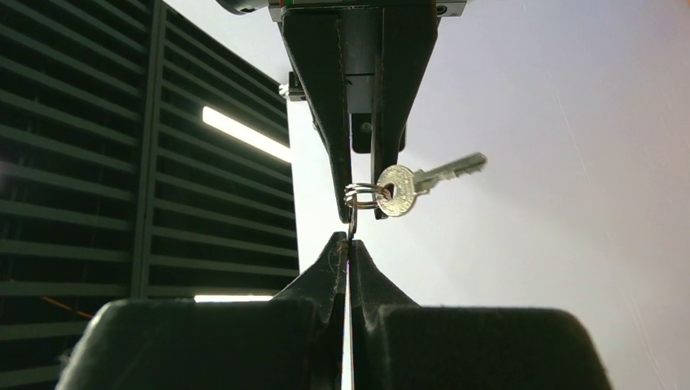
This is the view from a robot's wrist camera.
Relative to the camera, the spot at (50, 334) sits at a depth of 127.5 cm.
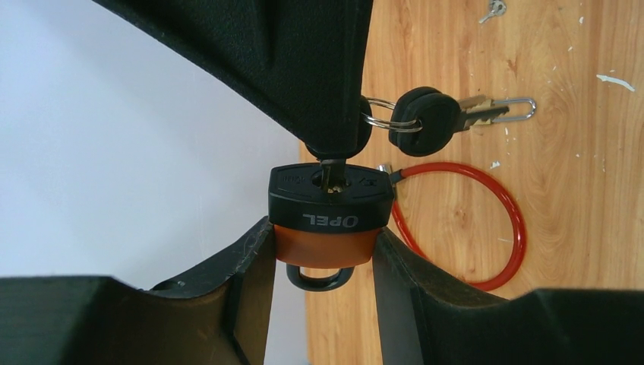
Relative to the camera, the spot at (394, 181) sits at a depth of 52.4 cm.
